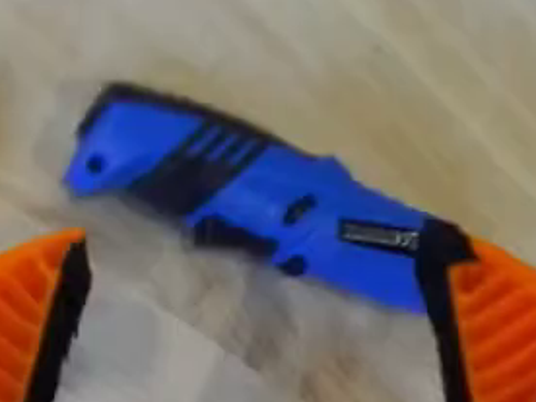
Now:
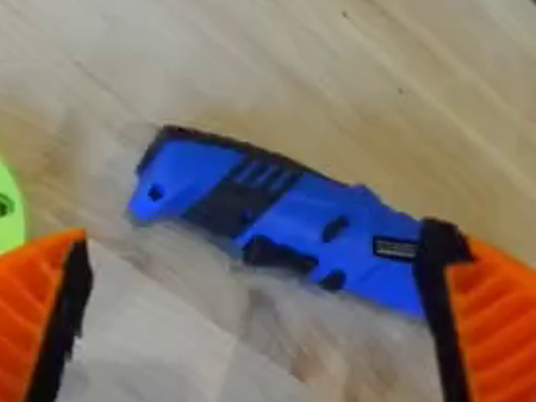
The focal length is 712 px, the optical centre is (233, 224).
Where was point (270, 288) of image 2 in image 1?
[224, 270]
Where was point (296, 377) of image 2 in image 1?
[250, 366]
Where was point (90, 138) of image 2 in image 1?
[23, 92]
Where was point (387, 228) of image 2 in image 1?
[357, 208]
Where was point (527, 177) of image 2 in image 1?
[503, 150]
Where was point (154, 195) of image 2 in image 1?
[95, 166]
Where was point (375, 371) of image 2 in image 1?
[337, 358]
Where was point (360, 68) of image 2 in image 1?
[333, 23]
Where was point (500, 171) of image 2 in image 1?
[476, 143]
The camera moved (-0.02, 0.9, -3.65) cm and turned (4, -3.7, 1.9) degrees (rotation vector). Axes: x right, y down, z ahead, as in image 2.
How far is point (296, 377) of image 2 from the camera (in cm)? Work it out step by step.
Same point in image 1: (250, 366)
Lens distortion: small
Without the rotation = (250, 366) rotated by (-4, 3.7, -1.9) degrees = (302, 418)
Disparity in y = 418 − 377 = 41 px
Pixels from centre = 418 − 224 = 194 px
Depth = (focal length × move down − pixels from centre × move ahead) / disparity = (712 × 0.9 − 194 × (-3.65)) / 41 = (640.8 − (-708.1)) / 41 = 1348.9 / 41 = 32.9 cm
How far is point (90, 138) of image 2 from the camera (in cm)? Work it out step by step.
Same point in image 1: (23, 92)
Lens distortion: small
Without the rotation = (23, 92) rotated by (-4, 3.7, -1.9) degrees = (71, 151)
Disparity in x = 71 − 90 = -19 px
Pixels from centre = 71 − 233 = -162 px
Depth = (focal length × move right − pixels from centre × move ahead) / disparity = (712 × (-0.02) − (-162) × (-3.65)) / (-19) = (-14.24 − 591.3) / (-19) = -605.54 / (-19) = 31.9 cm
